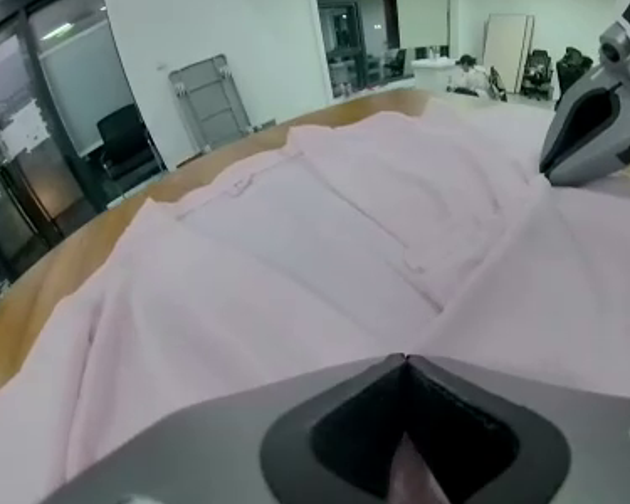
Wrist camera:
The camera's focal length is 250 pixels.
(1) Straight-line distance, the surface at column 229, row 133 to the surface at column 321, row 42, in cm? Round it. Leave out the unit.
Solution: 179
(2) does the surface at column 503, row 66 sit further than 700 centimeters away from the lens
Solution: Nope.
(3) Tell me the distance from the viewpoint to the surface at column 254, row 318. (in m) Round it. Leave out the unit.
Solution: 0.14
